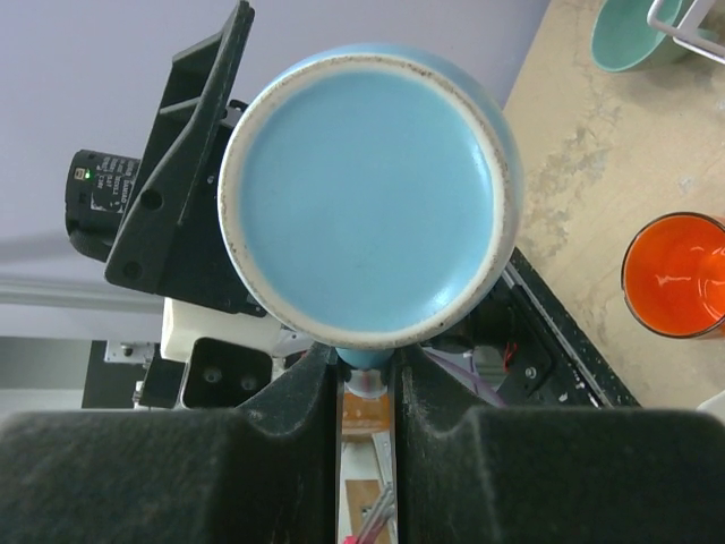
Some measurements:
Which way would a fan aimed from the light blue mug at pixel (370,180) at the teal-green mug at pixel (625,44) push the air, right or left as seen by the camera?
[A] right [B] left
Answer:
A
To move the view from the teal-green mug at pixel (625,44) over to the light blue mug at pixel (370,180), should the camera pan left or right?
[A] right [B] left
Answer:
B
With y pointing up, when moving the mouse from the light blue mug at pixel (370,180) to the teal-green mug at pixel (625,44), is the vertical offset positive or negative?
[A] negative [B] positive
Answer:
B
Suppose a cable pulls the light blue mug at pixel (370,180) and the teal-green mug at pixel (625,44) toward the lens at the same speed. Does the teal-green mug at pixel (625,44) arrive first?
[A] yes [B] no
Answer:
B
